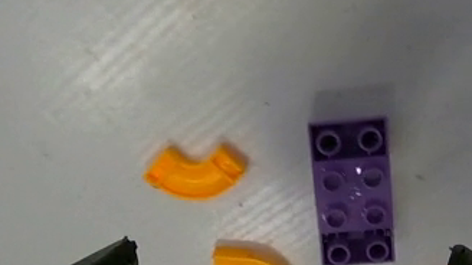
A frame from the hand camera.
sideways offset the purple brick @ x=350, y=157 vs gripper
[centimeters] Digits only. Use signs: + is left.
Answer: -2
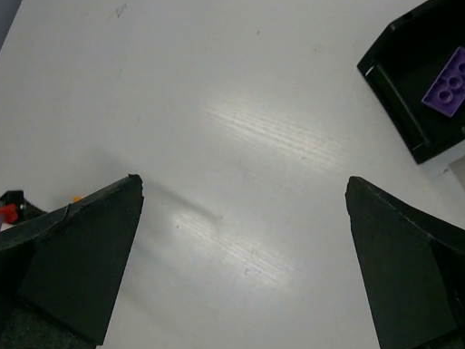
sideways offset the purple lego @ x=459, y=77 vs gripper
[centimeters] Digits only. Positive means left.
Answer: -20
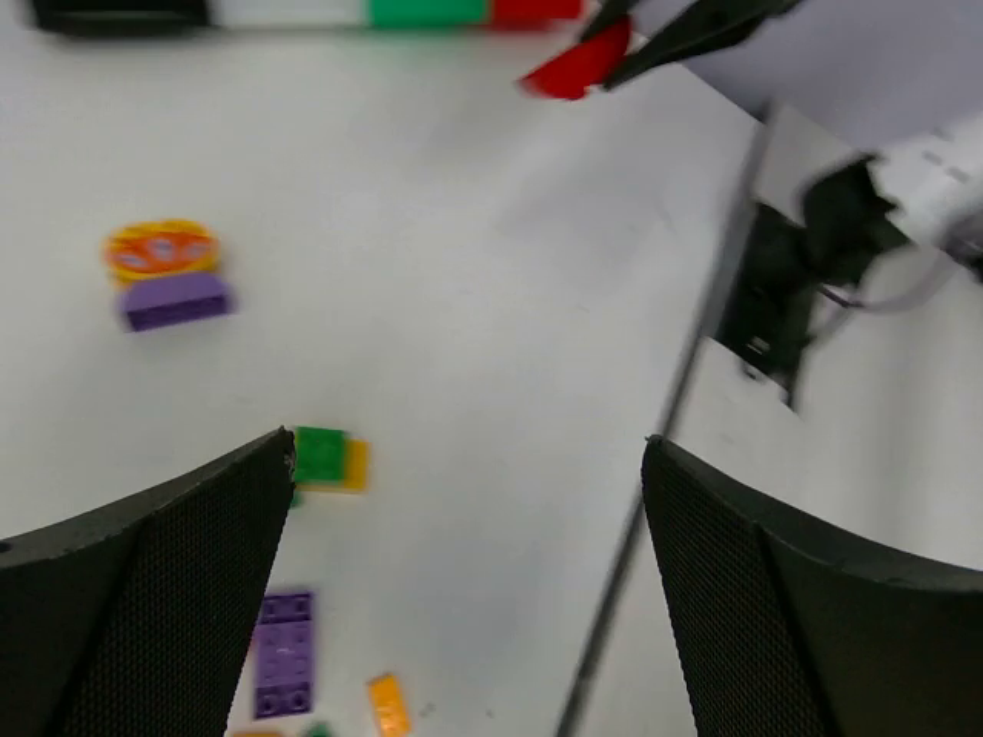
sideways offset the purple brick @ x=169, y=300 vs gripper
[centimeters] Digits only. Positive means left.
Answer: 19
